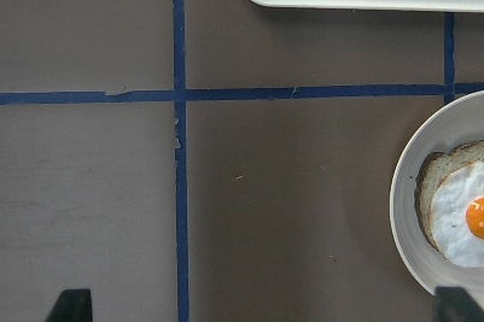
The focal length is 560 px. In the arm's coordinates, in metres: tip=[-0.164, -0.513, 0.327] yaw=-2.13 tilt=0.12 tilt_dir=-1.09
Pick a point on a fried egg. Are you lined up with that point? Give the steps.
Fried egg: pixel (482, 216)
Going straight down, the gripper lands at: (208, 165)
Error right in the picture ≈ 0.228 m
Error up in the picture ≈ -0.044 m
Picture right, in the arm's axes = (cos(yaw), sin(yaw)) = (cos(-2.13), sin(-2.13)) = (-0.531, -0.848)
Picture up, in the arm's axes = (-sin(yaw), cos(yaw)) = (0.848, -0.531)
Move = error right · picture right + error up · picture up = 0.228 · (-0.531, -0.848) + (-0.044) · (0.848, -0.531) = (-0.158, -0.170) m
Target = tip + move = (-0.164, -0.513) + (-0.158, -0.170) = (-0.322, -0.683) m
Distance to move = √((-0.158)² + (-0.170)²) = 0.232 m
Lined up (within 0.02 m)? 0.232 ≥ 0.02, so no
